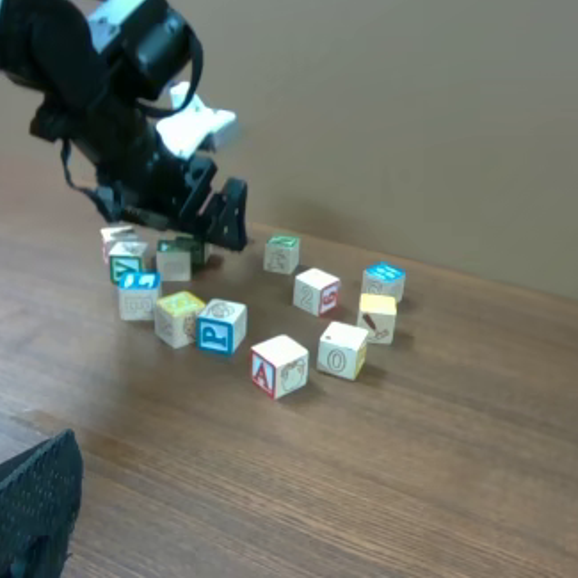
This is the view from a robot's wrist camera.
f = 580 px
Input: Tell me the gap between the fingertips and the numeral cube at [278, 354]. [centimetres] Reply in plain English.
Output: About 31.3 cm straight-line.
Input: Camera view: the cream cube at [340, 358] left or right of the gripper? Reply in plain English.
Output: Left.
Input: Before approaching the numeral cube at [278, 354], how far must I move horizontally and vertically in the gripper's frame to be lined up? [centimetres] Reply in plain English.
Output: It's 5.9 cm left and 15.8 cm down in the gripper's frame.
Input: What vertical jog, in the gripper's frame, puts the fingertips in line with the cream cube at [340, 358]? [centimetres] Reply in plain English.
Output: The gripper's vertical error to the cream cube at [340, 358], expressed in its own frame, is 17.4 cm down.
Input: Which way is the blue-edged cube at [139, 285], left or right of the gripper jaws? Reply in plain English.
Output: Left, that's it.
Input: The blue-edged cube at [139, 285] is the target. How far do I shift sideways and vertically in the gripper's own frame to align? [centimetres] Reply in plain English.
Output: Move 18.2 cm left and 14.4 cm down.
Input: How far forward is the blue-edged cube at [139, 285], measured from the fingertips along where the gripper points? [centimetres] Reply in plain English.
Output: 34.2 cm in the pointing direction.
